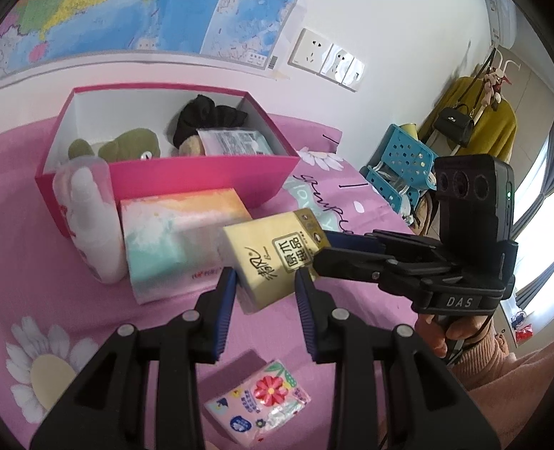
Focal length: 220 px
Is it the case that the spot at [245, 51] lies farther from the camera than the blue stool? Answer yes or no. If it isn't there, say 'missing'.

No.

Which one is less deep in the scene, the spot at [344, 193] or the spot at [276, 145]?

spot at [276, 145]

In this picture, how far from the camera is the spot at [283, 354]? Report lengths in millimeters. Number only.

189

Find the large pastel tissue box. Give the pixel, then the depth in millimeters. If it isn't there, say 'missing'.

[181, 241], 162 mm

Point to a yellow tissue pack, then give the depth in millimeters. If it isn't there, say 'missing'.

[274, 259], 128 mm

